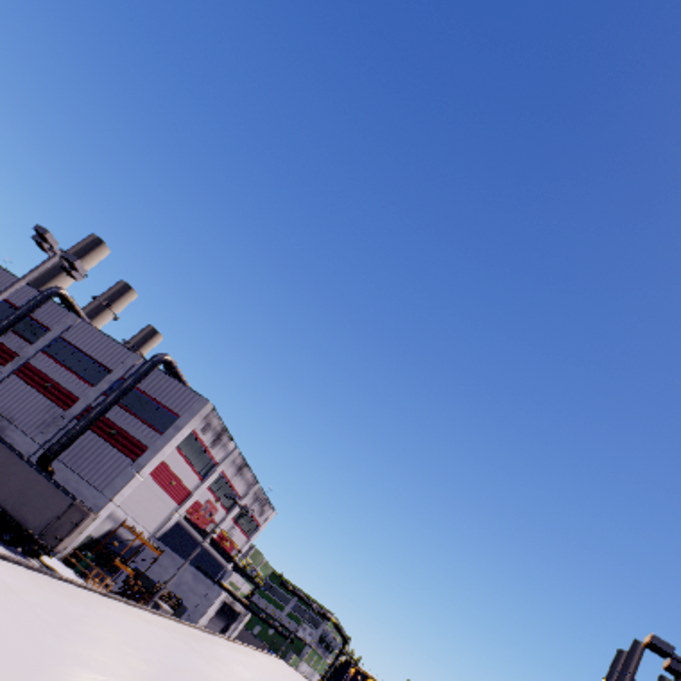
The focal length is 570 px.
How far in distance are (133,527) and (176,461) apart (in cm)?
577

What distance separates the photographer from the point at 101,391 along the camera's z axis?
50.0 m

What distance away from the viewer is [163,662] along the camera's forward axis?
4267mm

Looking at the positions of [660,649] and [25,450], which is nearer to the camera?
[660,649]

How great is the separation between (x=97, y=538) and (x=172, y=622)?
1712 inches

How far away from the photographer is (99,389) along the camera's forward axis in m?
50.1

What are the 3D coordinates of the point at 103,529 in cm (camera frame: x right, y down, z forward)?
(-1710, 1437, 4482)

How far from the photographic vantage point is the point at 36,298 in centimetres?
5511

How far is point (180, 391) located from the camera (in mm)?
49273

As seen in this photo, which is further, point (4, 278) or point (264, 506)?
point (264, 506)

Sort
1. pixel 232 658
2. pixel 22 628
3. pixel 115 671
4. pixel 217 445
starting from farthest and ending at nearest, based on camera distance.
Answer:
1. pixel 217 445
2. pixel 232 658
3. pixel 115 671
4. pixel 22 628

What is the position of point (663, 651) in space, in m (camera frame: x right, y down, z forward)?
(8.66, 8.37, 13.69)

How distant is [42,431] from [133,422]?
23.0 feet

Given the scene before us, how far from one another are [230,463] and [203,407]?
31.0 feet

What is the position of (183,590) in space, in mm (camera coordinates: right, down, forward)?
(-12099, 20343, 47080)

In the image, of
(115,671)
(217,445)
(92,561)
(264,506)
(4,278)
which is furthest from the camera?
(264,506)

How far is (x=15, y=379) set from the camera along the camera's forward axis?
52.2 meters

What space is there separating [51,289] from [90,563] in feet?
83.8

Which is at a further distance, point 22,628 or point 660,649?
point 660,649

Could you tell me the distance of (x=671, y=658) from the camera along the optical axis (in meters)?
14.2

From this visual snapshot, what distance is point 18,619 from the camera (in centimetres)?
313

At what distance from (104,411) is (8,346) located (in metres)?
13.6

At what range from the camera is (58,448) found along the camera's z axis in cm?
4531
